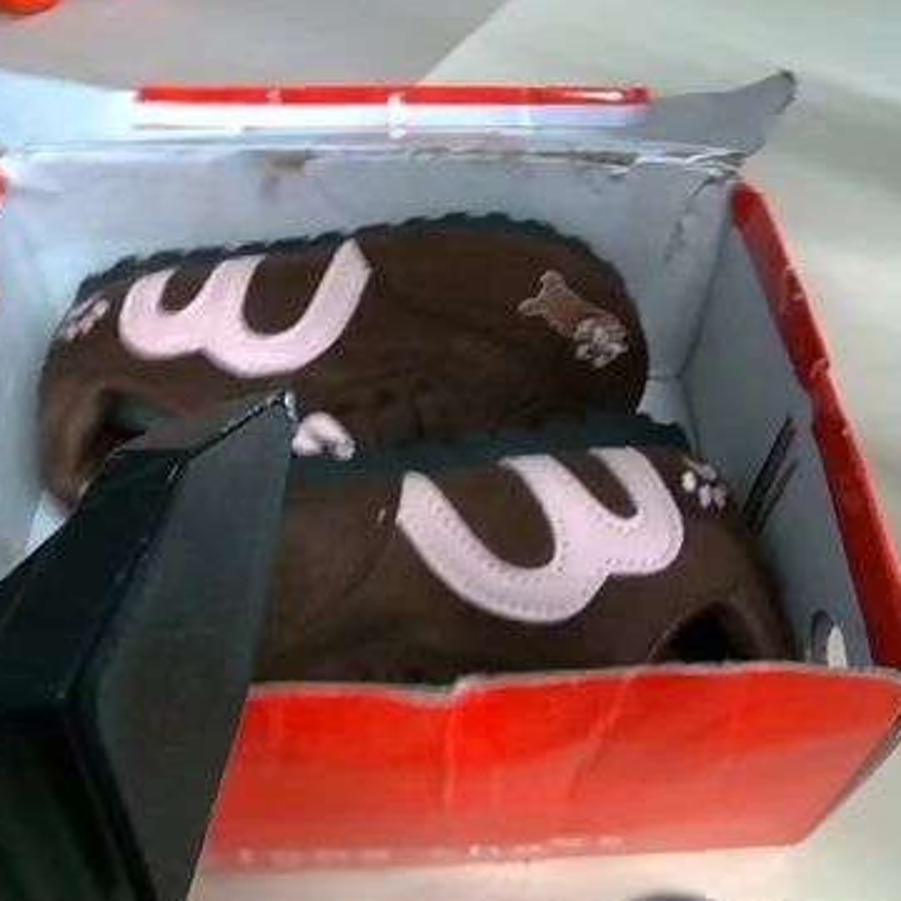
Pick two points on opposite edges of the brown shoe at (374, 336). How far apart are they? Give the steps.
Real span ≈ 14.9 cm
Endpoints: (41, 388), (628, 298)
Span in pixels = sqrt((628 - 41)^2 + (388 - 298)^2) = 594 px
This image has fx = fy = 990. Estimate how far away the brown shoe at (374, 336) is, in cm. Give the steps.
Depth = focal length * real span / span in pixels = 990 * 14.9 / 594 = 24.8 cm
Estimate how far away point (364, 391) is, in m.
0.243
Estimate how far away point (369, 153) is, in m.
0.256
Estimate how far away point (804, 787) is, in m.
0.197
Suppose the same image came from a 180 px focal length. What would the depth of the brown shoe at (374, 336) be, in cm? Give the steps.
Depth = focal length * real span / span in pixels = 180 * 14.9 / 594 = 4.5 cm
